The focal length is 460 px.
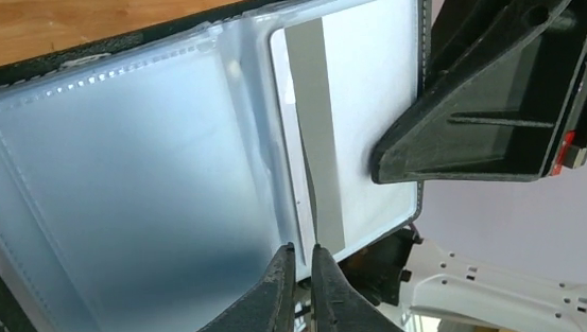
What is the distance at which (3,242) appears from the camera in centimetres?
10.3

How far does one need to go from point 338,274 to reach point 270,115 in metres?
0.048

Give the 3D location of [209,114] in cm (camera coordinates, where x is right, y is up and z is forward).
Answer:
(-2.1, 1.3, 12.0)

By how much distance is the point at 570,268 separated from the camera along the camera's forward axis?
687mm

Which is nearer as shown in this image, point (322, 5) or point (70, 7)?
point (322, 5)

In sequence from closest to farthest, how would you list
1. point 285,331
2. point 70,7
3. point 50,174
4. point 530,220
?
point 285,331, point 50,174, point 70,7, point 530,220

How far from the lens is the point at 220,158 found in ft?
0.412

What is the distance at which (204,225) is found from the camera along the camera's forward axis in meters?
0.129

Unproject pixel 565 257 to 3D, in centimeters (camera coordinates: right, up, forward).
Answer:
(42.3, -14.1, 68.6)

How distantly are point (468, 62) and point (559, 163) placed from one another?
67 mm

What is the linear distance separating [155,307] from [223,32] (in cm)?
7.8

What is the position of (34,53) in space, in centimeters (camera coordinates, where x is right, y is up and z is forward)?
(-18.4, 7.9, 33.6)

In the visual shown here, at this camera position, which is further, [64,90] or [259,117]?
[259,117]

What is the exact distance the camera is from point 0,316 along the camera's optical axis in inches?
4.29

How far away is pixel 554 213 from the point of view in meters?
0.679

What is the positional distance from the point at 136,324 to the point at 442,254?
0.411 meters

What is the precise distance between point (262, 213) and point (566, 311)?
16.12 inches

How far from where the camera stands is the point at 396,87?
157mm

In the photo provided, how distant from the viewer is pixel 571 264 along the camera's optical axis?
68.4cm

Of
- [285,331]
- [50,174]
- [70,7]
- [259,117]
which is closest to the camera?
[285,331]

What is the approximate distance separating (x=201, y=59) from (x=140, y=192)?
0.119ft

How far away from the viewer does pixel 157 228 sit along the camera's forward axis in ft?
0.401
